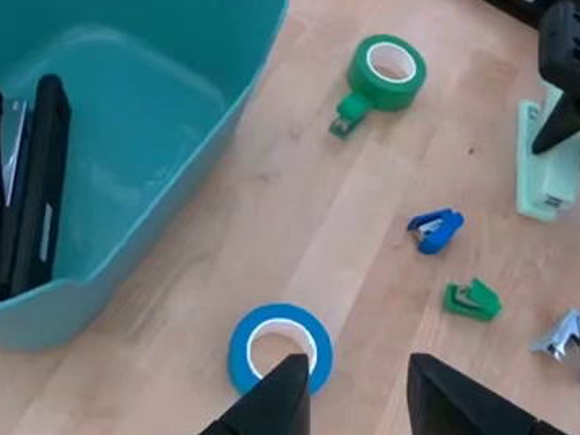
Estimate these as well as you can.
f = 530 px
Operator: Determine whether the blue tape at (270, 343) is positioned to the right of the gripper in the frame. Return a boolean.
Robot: false
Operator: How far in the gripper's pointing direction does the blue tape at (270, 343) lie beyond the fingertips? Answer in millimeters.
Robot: 200
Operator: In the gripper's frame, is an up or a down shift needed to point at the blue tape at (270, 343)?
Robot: down
